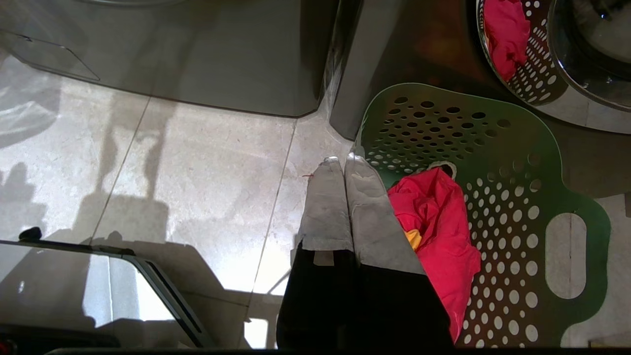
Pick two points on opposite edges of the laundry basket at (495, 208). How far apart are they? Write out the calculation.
True span: about 33.1 cm
Edges: (432, 86), (562, 336)
Span in pixels = sqrt((562 - 432)^2 + (336 - 86)^2) = 282 px
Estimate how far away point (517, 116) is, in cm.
44.1
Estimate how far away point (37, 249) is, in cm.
39.2
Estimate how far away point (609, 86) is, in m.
0.377
